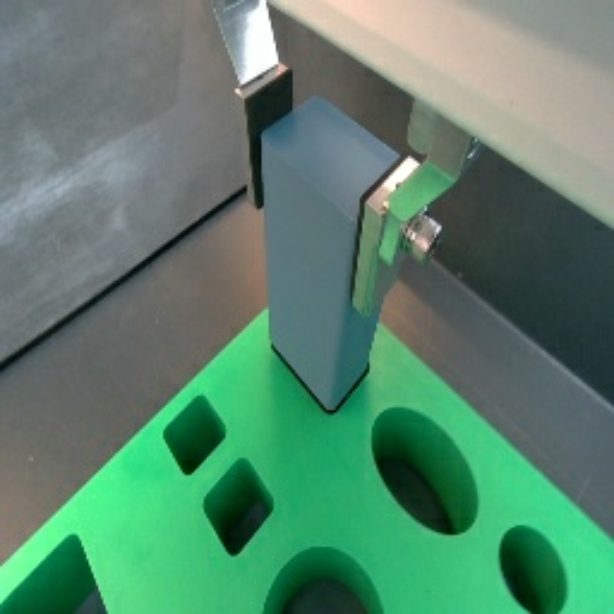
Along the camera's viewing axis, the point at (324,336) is 163mm out.
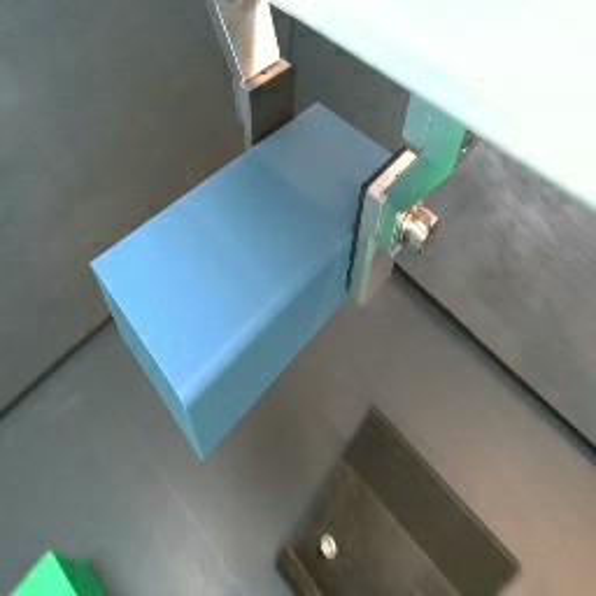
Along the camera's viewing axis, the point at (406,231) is 118mm out.
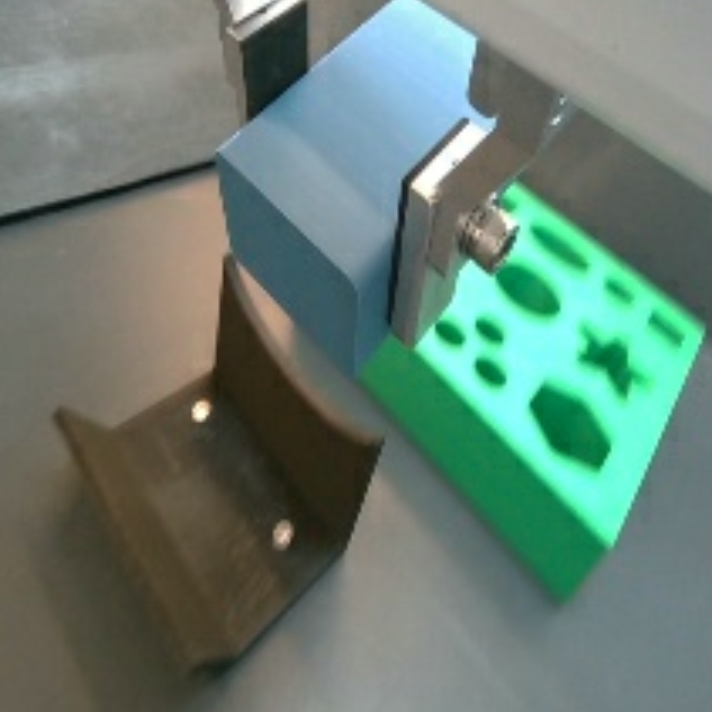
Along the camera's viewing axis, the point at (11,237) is 353mm out.
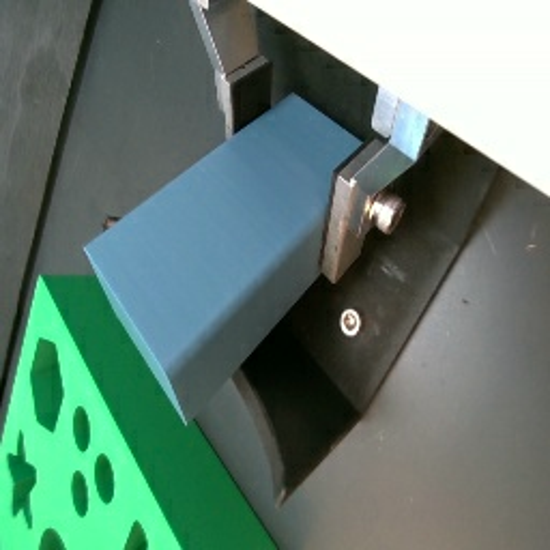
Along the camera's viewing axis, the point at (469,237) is 138mm out.
